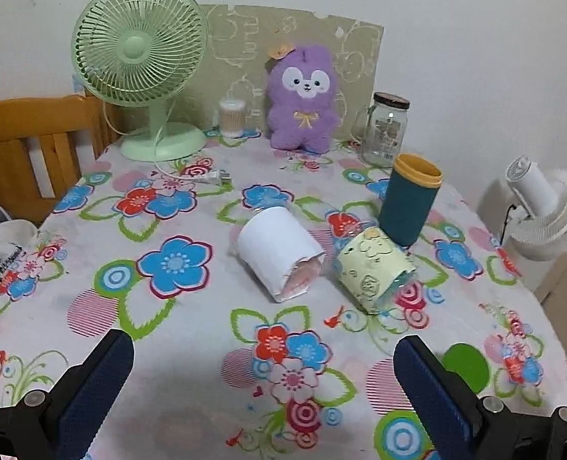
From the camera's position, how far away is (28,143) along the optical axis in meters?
0.591

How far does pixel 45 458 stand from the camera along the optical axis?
0.038m

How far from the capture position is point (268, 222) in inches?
11.46

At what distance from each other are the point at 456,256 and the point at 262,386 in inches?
12.65

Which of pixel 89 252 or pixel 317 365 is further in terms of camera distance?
pixel 89 252

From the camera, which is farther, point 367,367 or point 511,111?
point 511,111

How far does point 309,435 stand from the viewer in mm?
196

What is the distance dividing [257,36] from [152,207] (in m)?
0.415

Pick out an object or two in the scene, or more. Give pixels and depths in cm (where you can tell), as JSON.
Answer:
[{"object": "purple plush toy", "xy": [303, 96], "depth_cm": 54.8}, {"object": "white cup", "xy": [278, 252], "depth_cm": 27.3}, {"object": "glass jar", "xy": [386, 126]}, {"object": "green fan", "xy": [140, 56], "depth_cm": 36.9}, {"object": "pale yellow cup", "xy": [372, 267], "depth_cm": 27.4}, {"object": "dark teal cup", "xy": [408, 205], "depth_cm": 36.1}]

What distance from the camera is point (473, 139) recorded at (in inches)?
28.01

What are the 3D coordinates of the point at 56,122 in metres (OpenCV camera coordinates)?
(-0.523, -0.261, 0.558)

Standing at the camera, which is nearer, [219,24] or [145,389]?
[145,389]

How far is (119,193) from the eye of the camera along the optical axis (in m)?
0.424

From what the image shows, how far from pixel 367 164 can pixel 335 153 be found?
0.223 feet

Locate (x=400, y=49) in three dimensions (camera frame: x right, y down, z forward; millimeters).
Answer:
(264, -401, 575)

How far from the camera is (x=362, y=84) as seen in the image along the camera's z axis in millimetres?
626

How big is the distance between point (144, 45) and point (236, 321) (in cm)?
39.3

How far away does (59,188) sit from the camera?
66.6 centimetres
